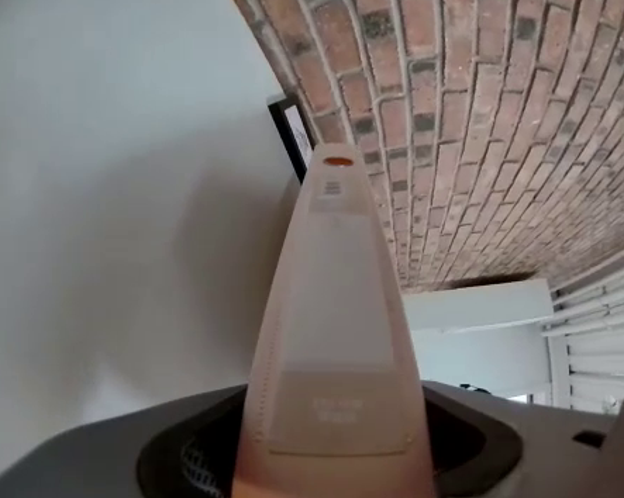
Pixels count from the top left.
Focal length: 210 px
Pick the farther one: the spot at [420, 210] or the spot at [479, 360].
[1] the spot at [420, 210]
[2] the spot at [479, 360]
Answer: [2]
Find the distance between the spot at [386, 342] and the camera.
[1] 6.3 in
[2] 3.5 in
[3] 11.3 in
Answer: [2]
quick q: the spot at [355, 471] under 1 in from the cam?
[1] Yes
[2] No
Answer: [2]
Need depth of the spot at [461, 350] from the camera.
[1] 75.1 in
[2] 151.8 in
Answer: [1]
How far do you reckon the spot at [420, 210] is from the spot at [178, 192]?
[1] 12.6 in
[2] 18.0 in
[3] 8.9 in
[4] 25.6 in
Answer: [4]
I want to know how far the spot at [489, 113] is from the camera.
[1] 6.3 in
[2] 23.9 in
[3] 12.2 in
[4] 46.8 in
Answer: [3]
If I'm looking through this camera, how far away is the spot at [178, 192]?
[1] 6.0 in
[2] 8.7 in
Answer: [1]
